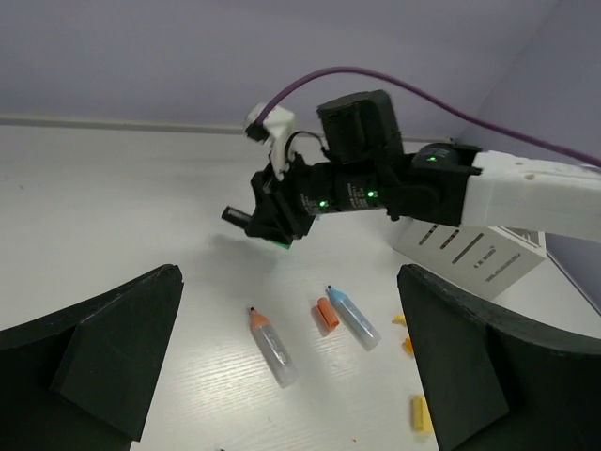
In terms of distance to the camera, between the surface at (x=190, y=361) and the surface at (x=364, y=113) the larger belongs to the surface at (x=190, y=361).
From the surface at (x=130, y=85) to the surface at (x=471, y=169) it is 562 mm.
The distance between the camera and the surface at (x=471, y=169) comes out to 314 mm.
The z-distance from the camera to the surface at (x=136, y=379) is 113 mm.
